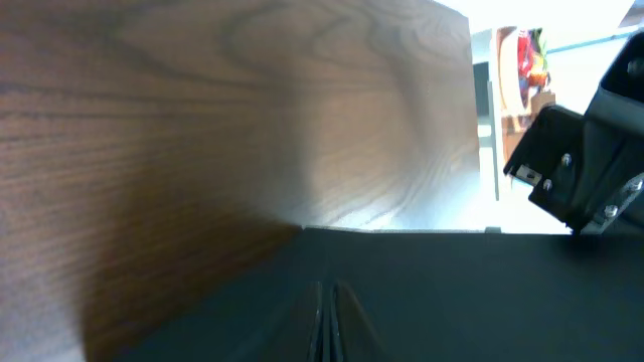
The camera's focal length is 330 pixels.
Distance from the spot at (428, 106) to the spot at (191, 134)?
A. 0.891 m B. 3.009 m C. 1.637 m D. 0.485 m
D
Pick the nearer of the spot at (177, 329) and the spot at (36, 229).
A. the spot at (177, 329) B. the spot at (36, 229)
B
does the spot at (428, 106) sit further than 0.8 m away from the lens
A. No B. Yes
A
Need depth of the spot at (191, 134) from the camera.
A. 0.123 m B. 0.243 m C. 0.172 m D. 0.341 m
B
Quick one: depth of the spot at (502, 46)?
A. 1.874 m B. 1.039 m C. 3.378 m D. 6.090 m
B
